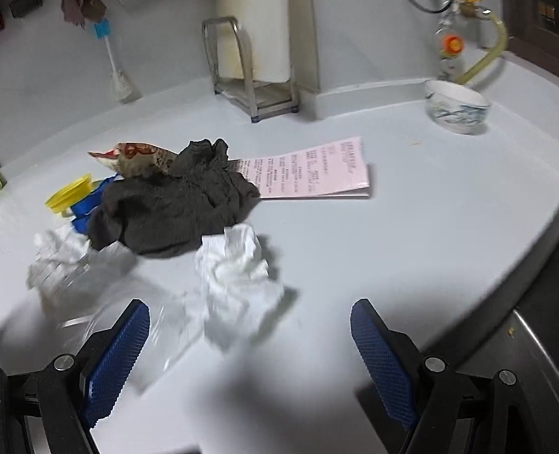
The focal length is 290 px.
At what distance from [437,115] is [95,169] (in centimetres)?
54.1

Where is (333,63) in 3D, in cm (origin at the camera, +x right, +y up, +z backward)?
(8.6, 24.2, -37.2)

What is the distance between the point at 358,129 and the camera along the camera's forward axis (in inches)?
14.98

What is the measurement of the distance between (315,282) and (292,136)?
0.234m

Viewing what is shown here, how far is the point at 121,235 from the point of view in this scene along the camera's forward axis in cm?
20.8

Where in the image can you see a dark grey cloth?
(174, 206)

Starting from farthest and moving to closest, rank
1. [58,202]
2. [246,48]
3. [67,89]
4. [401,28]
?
[67,89]
[401,28]
[246,48]
[58,202]

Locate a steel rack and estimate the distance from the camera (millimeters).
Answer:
(249, 75), 365 millimeters

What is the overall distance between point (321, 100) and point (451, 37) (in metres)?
0.277

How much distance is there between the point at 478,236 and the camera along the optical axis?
223 mm

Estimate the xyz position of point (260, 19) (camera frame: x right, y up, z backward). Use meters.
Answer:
(-0.016, 0.265, -0.295)

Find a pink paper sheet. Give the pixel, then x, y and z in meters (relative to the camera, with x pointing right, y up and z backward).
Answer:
(309,173), at (0.030, 0.052, -0.274)

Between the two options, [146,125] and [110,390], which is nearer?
[110,390]

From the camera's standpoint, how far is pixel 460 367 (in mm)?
144

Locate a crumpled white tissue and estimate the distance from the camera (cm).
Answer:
(237,273), 19.1 cm

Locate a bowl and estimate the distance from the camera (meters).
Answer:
(458, 106), 0.327 meters

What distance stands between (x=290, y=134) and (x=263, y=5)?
0.602ft

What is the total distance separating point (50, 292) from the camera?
6.38 inches

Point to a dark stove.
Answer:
(551, 312)

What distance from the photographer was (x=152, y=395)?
0.146 m

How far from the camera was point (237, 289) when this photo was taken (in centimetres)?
18.9

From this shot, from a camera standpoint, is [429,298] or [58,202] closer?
[429,298]

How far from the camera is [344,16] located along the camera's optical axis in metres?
0.326
